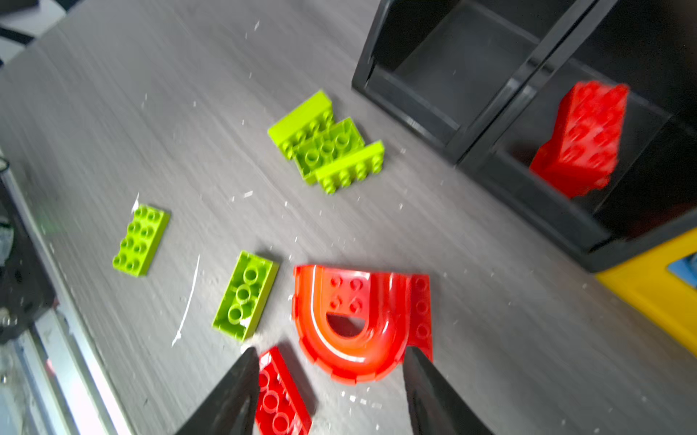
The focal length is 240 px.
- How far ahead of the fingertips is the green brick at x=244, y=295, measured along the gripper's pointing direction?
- Ignoring sideways offset, the green brick at x=244, y=295 is ahead of the fingertips along the approach axis by 10.3 cm.
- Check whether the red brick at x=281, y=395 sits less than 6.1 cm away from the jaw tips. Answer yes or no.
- no
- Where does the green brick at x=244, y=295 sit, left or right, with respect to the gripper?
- In the photo, the green brick at x=244, y=295 is found to the left of the gripper.
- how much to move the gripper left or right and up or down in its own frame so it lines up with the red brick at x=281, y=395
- The in-plane displacement from the gripper axis to the red brick at x=281, y=395 amounts to 4.6 cm to the left and 11.5 cm down.
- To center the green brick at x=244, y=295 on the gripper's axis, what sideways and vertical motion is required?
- To center the green brick at x=244, y=295 on the tool axis, the gripper moves 8.4 cm to the left and 6.6 cm down.
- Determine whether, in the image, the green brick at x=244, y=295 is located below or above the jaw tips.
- The green brick at x=244, y=295 appears above the jaw tips in the image.
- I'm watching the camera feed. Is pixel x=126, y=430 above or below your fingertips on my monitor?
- Pixel x=126, y=430 appears below the fingertips in the photo.
